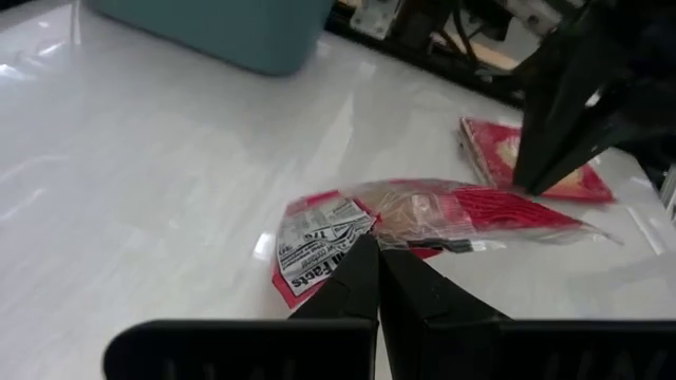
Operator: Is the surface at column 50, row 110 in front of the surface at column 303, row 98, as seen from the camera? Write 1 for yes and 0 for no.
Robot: 1
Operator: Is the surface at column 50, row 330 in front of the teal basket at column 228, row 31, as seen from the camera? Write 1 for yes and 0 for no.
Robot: 1
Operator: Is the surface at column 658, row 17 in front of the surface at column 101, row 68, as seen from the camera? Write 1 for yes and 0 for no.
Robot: 1
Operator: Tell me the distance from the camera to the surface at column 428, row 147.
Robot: about 35.4cm
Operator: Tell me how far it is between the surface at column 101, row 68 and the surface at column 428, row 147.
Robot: about 30.9cm
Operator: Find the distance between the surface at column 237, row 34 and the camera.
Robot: about 31.2cm
